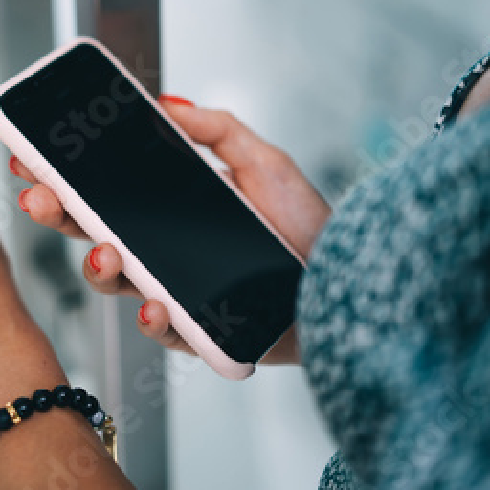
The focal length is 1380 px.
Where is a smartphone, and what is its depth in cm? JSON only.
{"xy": [152, 203], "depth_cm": 52.5}
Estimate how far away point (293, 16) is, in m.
0.70
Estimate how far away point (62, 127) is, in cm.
51.2
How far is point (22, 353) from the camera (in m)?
0.51
